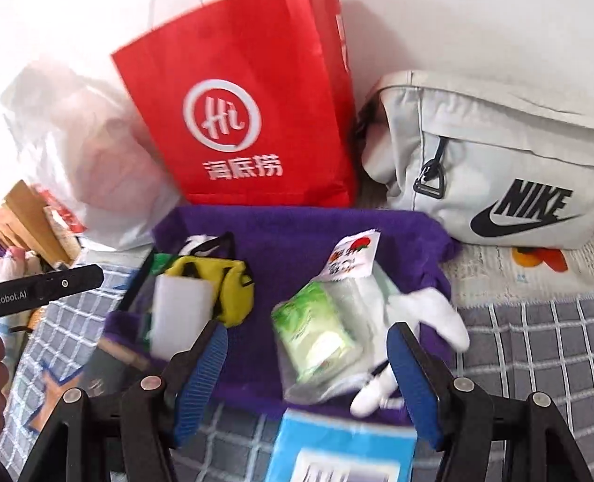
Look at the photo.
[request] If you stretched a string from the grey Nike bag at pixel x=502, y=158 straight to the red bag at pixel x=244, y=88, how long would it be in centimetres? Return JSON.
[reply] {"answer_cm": 24.9}
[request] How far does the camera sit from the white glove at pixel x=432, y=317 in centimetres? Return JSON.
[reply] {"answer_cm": 20.8}
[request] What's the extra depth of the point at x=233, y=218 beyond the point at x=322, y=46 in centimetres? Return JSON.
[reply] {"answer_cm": 15.6}
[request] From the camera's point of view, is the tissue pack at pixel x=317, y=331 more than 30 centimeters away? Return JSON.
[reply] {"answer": false}
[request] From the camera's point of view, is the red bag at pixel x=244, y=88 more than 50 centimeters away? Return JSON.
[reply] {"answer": false}
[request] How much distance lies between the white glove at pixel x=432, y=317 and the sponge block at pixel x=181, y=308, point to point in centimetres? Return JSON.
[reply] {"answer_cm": 21.6}
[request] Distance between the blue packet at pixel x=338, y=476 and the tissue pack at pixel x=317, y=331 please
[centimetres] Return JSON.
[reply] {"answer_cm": 11.2}
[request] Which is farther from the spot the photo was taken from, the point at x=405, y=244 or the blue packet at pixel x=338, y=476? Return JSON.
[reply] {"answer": "point at x=405, y=244"}
